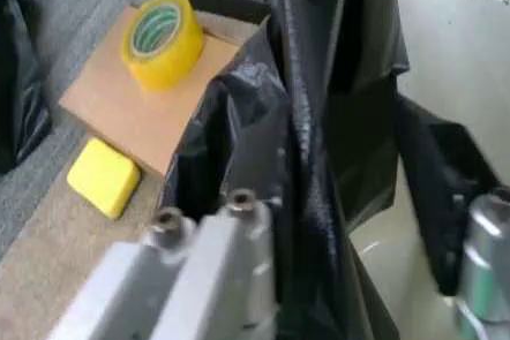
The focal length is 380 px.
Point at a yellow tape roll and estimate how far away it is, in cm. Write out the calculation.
Location: (163, 40)
Edges: (139, 10), (187, 71)
Size in the image = √((187 − 139)² + (71 − 10)²) = 78 px
Actual size ≈ 12.9 cm
Distance from the camera = focal length × actual size ÷ size in the image = 380 × 12.9 ÷ 78 = 62.8 cm
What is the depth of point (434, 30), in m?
0.244
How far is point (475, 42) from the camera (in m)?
0.230
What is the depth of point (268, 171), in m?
0.101
